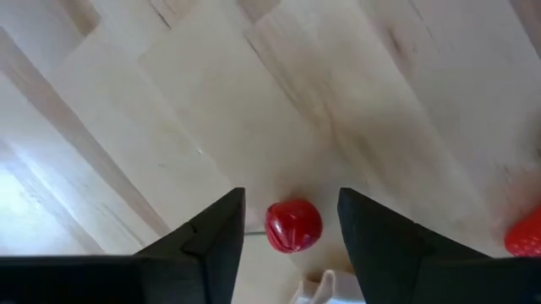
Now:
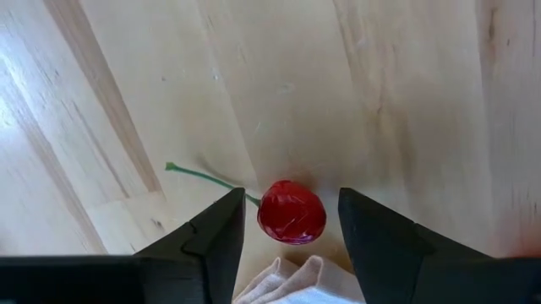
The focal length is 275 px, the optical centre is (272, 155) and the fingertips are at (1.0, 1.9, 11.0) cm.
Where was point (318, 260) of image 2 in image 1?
[330, 273]
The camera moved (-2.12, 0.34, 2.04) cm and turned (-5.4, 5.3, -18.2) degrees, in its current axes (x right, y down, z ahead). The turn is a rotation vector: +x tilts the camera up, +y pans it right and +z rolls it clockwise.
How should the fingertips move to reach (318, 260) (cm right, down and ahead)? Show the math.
Same point in image 1: (330, 273)
Lens distortion: small
Corrected for the turn = (330, 273) rotated by (5.4, -5.3, 18.2) degrees = (269, 250)
Disparity in x = 269 - 318 = -49 px
Pixels from centre = 269 - 272 = -3 px
Depth = (focal length * move right - pixels from centre * move ahead) / disparity = (275 * (-2.12) - (-3) * 2.04) / (-49) = (-583 - (-6.12)) / (-49) = -576.88 / (-49) = 11.8 cm
Right of the camera = (x - centre x) * depth / focal length = (318 - 272) * 11.8 / 275 = 2.0 cm
Down from the camera = (y - centre y) * depth / focal length = (260 - 155) * 11.8 / 275 = 4.5 cm
From the fingertips = (right, down, depth) - fingertips = (2.0, 4.5, 11.8) - (1.0, 1.9, 11.0) = (1.0, 2.6, 0.8) cm
Between the fingers? no
